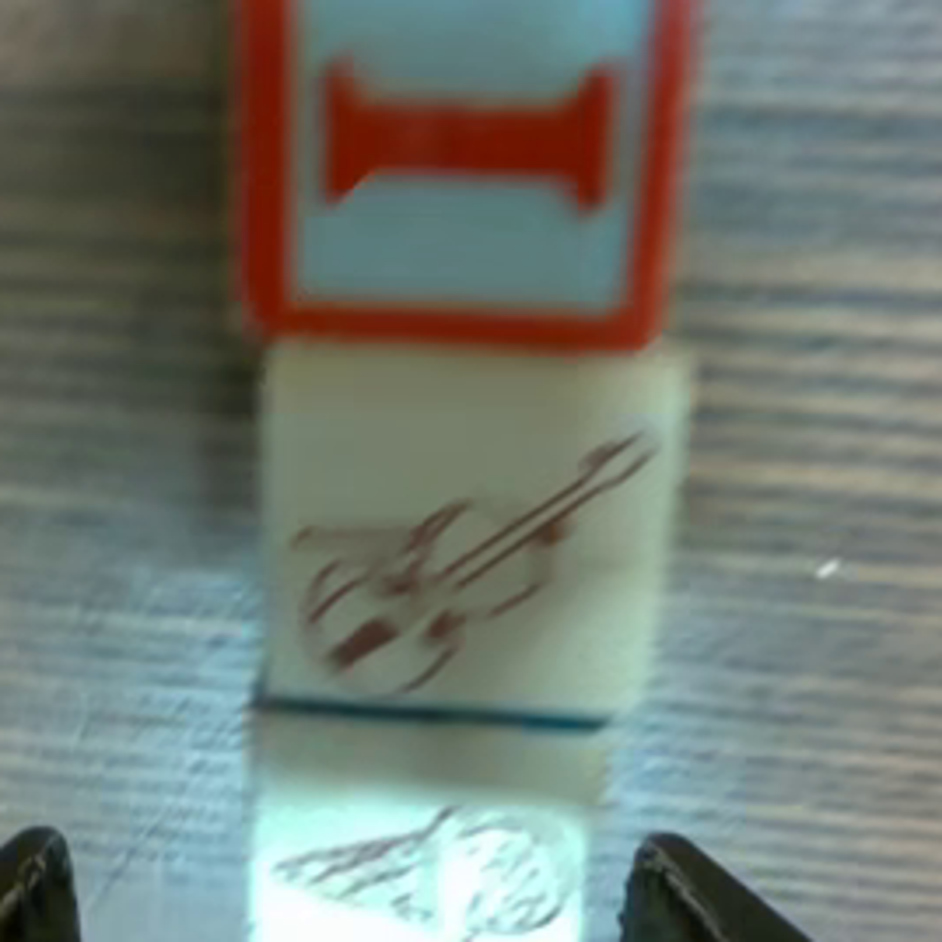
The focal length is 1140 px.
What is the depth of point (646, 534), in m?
0.083
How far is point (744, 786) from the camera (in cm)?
12.5
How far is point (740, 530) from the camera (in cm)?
11.5
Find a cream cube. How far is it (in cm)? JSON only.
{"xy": [418, 817], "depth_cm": 9.4}
